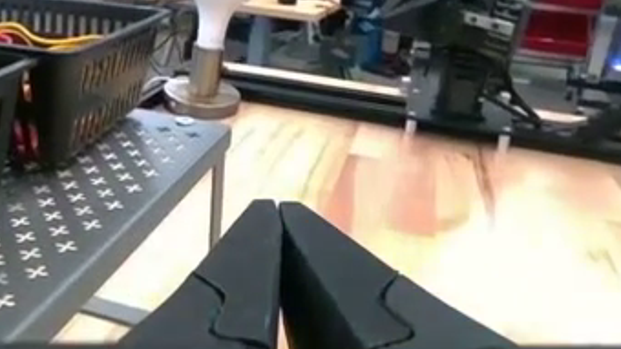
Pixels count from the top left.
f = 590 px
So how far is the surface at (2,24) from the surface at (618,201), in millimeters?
580 millimeters
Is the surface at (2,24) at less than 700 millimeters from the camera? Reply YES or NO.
YES
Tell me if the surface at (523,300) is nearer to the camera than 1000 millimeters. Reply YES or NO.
YES
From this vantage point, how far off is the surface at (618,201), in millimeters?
628 millimeters
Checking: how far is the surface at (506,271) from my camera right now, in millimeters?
479 millimeters
